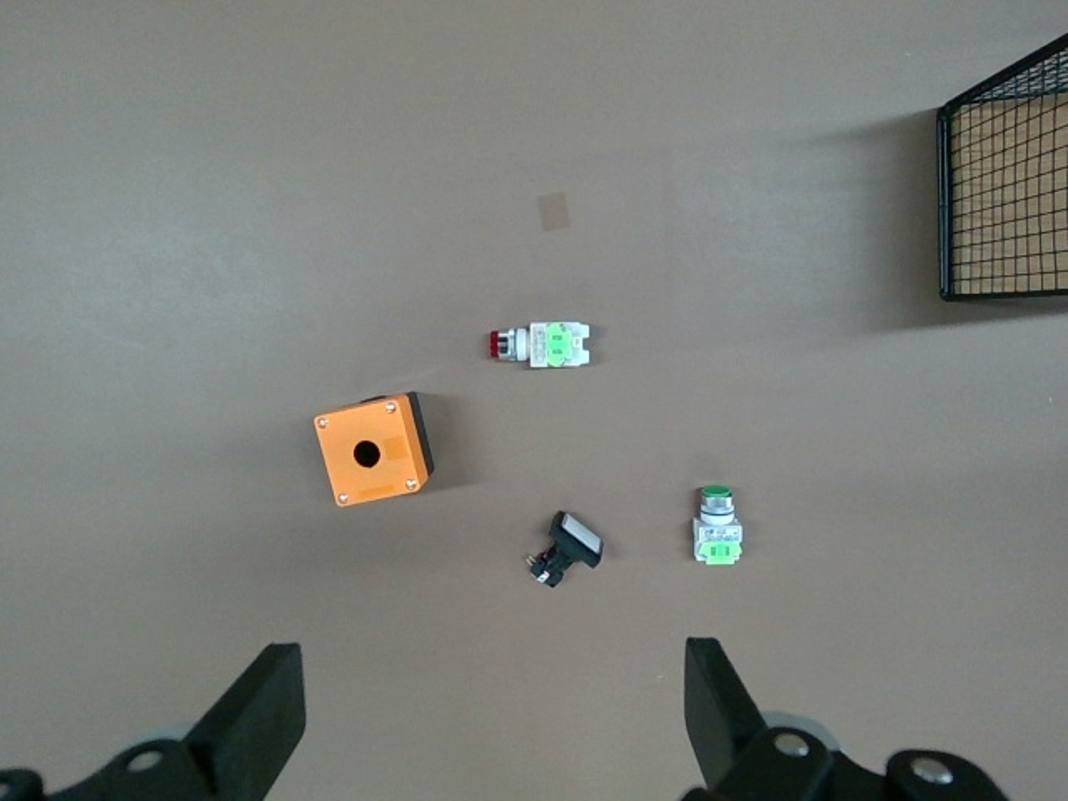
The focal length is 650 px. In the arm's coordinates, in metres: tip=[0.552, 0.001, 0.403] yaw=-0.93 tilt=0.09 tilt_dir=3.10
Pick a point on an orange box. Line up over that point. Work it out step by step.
Orange box: pixel (372, 441)
Going straight down, the gripper lands at: (553, 405)
Offset right in the image ≈ -0.141 m
Offset up in the image ≈ -0.017 m
Image right, in the arm's axes = (cos(yaw), sin(yaw)) = (cos(-0.93), sin(-0.93)) = (0.598, -0.802)
Image up, in the arm's axes = (-sin(yaw), cos(yaw)) = (0.802, 0.598)
Move = offset right × image right + offset up × image up = -0.141 × (0.598, -0.802) + (-0.017) × (0.802, 0.598) = (-0.098, 0.103) m
Target = tip + move = (0.552, 0.001) + (-0.098, 0.103) = (0.454, 0.104) m
Length of the move = √((-0.098)² + 0.103²) = 0.142 m
Already lined up (within 0.02 m)? 0.142 ≥ 0.02, so no
